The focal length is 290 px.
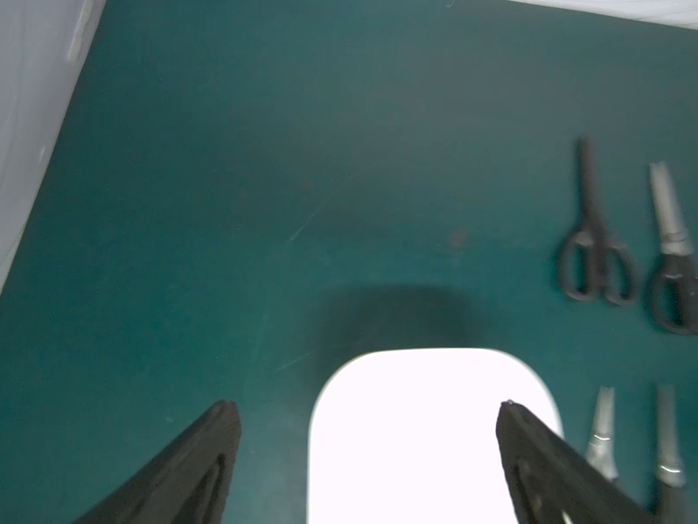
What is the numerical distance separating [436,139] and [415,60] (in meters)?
0.096

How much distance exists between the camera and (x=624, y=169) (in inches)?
11.62

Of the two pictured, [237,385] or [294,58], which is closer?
[237,385]

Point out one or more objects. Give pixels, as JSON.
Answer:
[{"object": "storage box", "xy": [431, 385]}]

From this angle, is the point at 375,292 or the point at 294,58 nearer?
the point at 375,292

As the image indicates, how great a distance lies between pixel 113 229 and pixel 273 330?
176 millimetres

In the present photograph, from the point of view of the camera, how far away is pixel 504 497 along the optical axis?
0.225 m

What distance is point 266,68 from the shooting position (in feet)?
1.063

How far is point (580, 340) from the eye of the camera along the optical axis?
0.261 meters

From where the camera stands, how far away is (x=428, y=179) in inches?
11.66

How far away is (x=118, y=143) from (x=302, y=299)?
0.785 ft

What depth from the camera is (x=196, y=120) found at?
312 millimetres

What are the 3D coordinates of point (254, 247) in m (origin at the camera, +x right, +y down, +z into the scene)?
(-0.089, -0.013, 0.284)

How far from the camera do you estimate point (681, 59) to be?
12.76 inches

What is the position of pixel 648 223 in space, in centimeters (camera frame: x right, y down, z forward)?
(31.3, -3.8, 28.2)

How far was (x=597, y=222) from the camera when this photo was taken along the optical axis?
0.908ft

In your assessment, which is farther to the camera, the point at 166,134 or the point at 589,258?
the point at 166,134

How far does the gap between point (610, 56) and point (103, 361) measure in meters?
0.614
